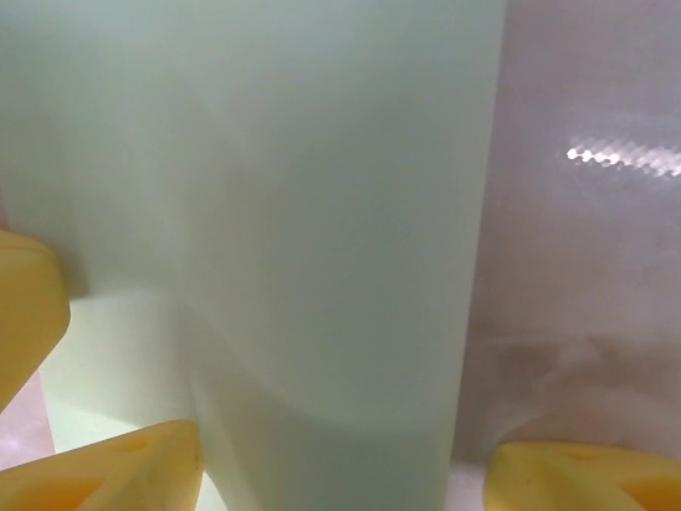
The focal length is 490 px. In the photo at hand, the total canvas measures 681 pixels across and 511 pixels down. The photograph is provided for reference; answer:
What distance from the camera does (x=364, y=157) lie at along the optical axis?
6.4 cm

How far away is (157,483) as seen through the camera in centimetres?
7.6

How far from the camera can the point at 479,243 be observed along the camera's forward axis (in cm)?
6.6

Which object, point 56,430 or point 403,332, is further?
point 56,430

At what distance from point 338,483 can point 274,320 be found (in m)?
0.032

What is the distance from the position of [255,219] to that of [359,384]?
0.030 metres

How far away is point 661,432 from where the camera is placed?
69 millimetres

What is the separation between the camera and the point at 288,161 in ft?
0.217

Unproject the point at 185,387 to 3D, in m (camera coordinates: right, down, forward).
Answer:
(-0.027, 0.023, 0.085)

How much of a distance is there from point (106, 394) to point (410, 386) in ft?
0.187

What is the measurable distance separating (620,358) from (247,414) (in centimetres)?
5.9

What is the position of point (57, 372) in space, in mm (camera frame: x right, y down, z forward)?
(-53, 22, 93)

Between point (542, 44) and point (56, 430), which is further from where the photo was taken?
point (56, 430)

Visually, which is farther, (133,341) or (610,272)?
(133,341)

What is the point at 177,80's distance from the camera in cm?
6.6

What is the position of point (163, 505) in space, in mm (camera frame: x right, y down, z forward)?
(-28, 40, 78)

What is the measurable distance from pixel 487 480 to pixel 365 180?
2.05 inches

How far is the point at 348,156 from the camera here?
6.4 centimetres

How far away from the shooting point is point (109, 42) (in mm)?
67

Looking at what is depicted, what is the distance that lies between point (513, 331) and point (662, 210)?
0.080 ft

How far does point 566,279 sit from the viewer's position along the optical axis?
65 millimetres
